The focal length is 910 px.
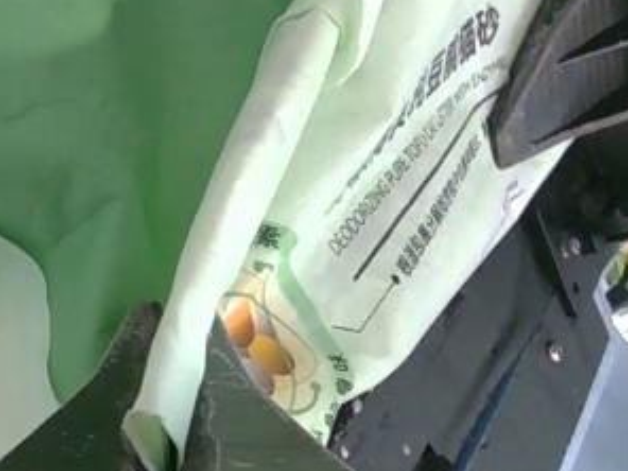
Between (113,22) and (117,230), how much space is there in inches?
1.34

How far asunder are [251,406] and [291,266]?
68 mm

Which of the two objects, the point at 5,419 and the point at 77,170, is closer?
the point at 77,170

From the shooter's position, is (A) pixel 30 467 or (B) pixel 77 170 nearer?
(A) pixel 30 467

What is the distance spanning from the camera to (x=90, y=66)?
0.140 meters

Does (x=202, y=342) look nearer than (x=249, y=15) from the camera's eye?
Yes

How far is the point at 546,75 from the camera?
277mm

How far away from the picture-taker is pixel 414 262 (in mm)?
196

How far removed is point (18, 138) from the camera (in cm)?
13.9

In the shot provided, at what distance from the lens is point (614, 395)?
50.9 cm

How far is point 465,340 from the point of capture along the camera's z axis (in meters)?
0.389

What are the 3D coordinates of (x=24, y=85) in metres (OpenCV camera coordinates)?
(-0.046, -0.024, 0.139)

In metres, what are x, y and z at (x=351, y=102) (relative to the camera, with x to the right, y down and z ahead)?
(0.006, -0.025, 0.177)

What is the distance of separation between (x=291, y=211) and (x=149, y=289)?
0.129ft

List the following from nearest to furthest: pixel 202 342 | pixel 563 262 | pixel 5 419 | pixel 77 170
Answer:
pixel 202 342 < pixel 77 170 < pixel 5 419 < pixel 563 262

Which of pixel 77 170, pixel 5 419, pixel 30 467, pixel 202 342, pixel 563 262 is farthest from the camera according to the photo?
pixel 563 262

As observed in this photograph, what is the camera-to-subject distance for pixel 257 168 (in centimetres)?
12.7

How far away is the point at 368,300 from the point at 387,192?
0.073 feet

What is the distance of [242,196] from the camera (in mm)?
123

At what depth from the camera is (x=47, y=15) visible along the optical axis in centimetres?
14.0

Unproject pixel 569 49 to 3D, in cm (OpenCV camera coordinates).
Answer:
(7.5, -5.6, 28.5)

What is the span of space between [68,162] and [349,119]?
0.191 ft

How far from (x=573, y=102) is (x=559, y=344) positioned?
7.59 inches
